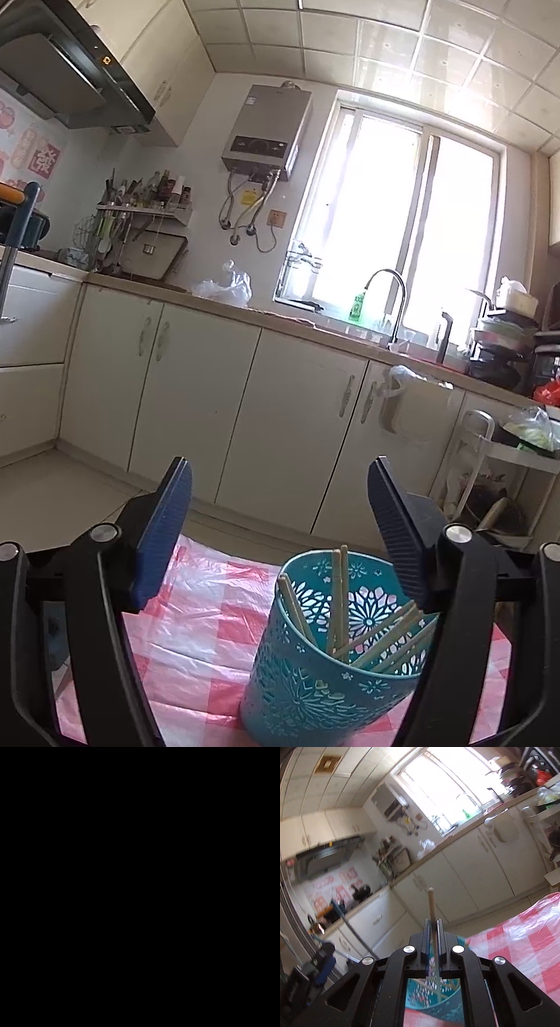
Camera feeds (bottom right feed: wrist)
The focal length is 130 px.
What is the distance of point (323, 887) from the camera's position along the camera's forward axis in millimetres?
1403

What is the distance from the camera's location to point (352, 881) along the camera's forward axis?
173.4 cm

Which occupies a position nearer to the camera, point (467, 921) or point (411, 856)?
point (467, 921)

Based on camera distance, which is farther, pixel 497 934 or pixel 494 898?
pixel 494 898

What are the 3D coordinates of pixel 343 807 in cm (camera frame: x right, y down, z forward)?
(-128.0, -129.1, 159.6)

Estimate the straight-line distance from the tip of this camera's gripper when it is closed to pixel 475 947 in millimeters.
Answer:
327

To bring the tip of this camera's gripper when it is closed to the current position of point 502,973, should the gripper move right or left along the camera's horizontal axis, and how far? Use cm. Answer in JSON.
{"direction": "right", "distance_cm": 3.1}

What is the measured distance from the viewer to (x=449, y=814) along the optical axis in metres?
1.46

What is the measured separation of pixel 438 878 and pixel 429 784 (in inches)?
51.99

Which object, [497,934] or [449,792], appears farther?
[449,792]

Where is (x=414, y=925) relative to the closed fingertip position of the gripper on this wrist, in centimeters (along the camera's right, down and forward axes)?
(-9.0, 41.4, 142.5)

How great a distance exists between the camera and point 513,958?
0.747 feet

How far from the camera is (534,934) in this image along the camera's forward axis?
231 millimetres

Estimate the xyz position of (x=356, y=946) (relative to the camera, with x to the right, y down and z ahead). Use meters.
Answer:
(-0.553, 0.502, 0.960)

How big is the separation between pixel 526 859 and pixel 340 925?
63.93 inches

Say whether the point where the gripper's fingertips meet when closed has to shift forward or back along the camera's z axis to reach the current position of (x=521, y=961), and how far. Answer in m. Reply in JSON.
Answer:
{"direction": "forward", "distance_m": 0.077}

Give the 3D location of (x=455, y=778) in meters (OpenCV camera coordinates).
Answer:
(0.401, -1.389, 1.237)

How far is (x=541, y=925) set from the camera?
233 mm

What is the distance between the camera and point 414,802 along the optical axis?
1.51 metres

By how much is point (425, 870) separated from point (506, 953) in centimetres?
107.3

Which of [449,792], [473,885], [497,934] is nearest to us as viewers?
[497,934]

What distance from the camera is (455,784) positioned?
127.4 centimetres

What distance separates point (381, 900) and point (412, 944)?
4.474 ft

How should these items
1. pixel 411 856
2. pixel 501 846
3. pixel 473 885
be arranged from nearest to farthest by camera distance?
pixel 501 846, pixel 473 885, pixel 411 856

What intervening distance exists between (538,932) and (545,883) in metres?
0.96

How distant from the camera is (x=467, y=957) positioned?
2.75 inches

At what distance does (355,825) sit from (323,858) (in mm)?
707
